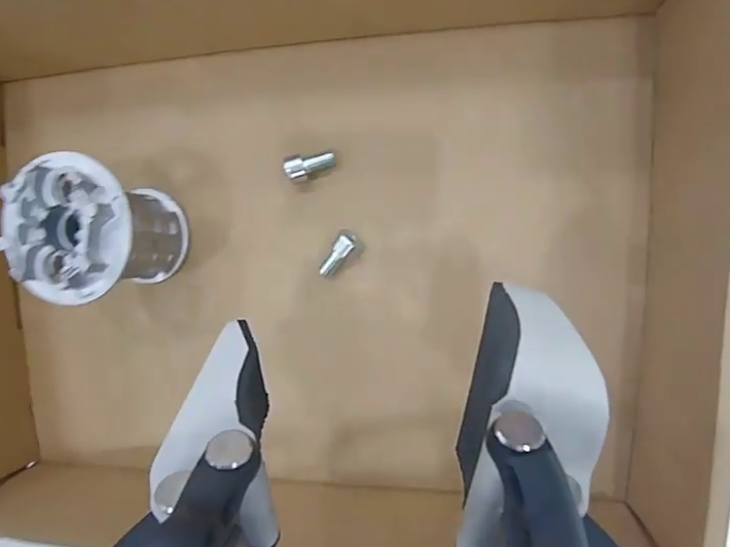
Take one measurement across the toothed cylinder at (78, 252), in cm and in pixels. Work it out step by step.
Actual size ≈ 5.6 cm
Endpoints: (53, 305), (115, 177)
Apparent size = sqrt((115 - 53)^2 + (305 - 177)^2) = 142 px
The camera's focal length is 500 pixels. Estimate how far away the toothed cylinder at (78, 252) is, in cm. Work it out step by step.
Distance from the camera = focal length * actual size / apparent size = 500 * 5.6 / 142 = 19.7 cm
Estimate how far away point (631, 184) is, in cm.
20.5
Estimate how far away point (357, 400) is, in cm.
23.7
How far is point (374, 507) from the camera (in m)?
0.221
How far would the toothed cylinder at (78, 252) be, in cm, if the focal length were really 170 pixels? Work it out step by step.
Distance from the camera = focal length * actual size / apparent size = 170 * 5.6 / 142 = 6.7 cm
